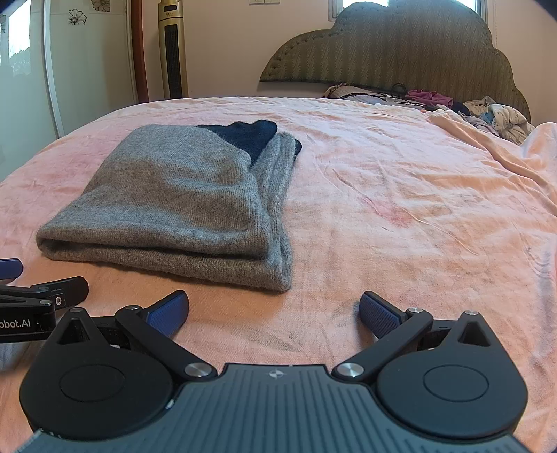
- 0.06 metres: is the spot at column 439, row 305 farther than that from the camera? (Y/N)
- Y
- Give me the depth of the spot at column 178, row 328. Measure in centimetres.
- It's 12.4 centimetres away.
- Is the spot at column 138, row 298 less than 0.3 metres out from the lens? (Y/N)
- Y
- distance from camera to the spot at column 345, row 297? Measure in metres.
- Maybe 0.141 metres.
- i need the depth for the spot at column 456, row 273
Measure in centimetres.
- Looks like 14.6 centimetres.
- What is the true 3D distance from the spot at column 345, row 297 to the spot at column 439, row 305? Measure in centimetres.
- About 6.1 centimetres, straight-line.
